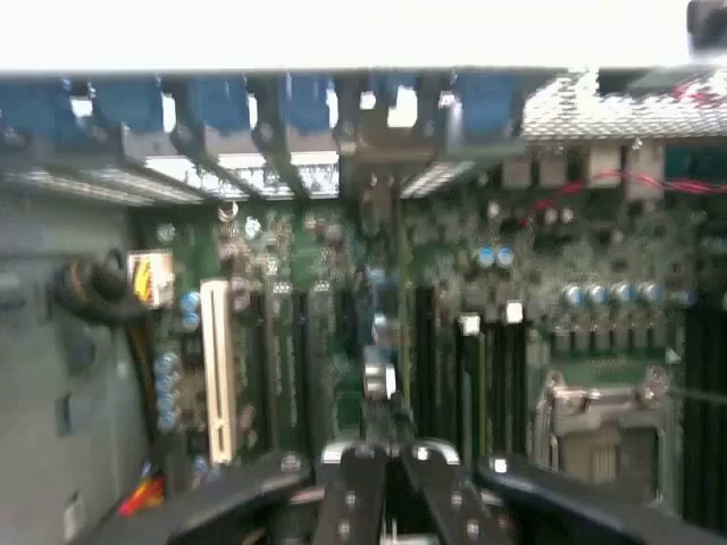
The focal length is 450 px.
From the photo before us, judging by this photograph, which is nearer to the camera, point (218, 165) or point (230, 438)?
point (218, 165)

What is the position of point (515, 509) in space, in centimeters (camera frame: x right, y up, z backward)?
(3.2, -4.9, -9.4)

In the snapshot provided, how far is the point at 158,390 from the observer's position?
22.7 cm

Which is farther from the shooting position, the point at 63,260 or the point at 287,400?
the point at 287,400

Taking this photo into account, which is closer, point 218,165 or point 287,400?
point 218,165

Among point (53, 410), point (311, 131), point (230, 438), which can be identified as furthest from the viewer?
point (230, 438)

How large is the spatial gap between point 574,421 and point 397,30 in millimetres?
233

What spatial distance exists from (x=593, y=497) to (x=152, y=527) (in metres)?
0.083

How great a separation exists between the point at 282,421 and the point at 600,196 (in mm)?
209

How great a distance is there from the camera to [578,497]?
3.44 inches

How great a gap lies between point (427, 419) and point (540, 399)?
6.3cm

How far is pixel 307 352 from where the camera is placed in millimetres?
236

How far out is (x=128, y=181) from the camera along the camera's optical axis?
146mm

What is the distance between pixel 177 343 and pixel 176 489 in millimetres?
71

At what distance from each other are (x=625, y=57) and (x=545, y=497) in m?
0.089

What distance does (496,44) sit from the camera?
8.5 centimetres

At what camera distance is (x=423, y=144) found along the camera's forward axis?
0.414 ft

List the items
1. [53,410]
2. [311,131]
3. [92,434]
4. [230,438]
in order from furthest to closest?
[230,438] > [92,434] > [53,410] > [311,131]

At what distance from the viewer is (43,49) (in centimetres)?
8.0

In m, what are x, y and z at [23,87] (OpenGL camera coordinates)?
(-0.080, 0.045, -0.104)

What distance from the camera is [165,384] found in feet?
0.741

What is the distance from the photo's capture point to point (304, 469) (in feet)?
0.324

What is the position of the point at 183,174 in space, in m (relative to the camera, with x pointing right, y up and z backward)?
(-0.059, 0.034, -0.147)
